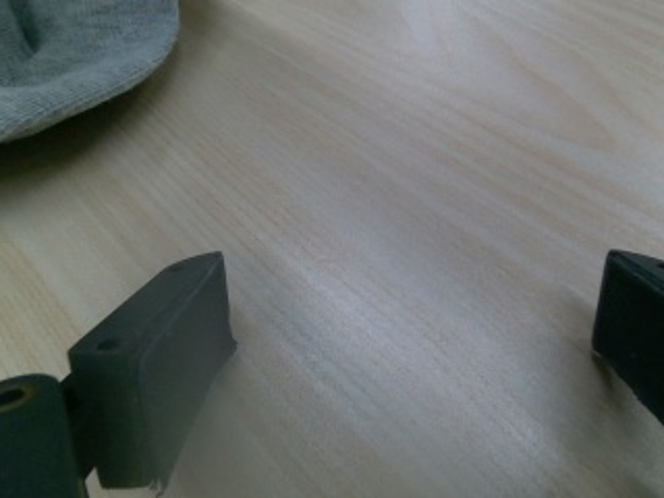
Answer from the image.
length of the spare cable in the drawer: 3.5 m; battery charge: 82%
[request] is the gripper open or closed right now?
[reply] the gripper is open, with a wide gap between its fingers.
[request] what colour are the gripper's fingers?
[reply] black
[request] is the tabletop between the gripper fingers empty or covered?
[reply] empty
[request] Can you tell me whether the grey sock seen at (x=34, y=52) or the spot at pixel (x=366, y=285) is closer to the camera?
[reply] the spot at pixel (x=366, y=285)
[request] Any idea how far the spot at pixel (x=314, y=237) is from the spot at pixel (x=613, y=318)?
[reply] 69 mm
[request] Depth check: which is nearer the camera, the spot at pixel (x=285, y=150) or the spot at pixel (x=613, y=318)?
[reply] the spot at pixel (x=613, y=318)
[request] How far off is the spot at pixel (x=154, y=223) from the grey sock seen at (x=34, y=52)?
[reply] 78 mm
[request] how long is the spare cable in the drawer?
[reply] the spare cable in the drawer is 3.5 m long.
